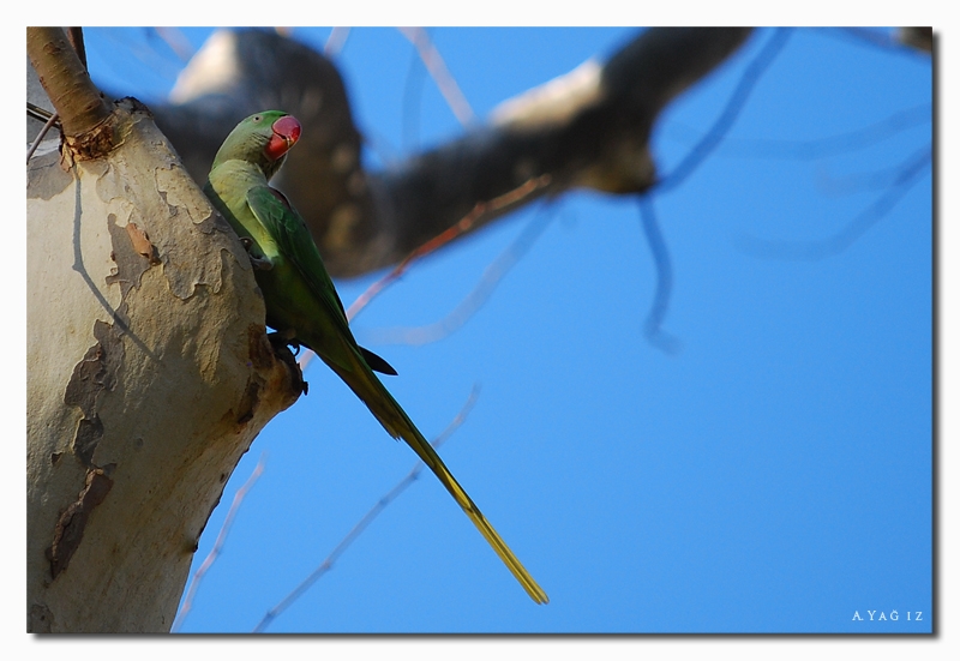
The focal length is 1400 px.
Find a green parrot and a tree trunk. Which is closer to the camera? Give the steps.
Green parrot: at (316, 290), depth ≈ 139.6 cm
Tree trunk: at (132, 374), depth ≈ 118.4 cm
Depths: 118.4 < 139.6
Closer: tree trunk
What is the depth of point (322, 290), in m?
1.398
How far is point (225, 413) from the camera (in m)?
1.218
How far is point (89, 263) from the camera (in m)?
1.204
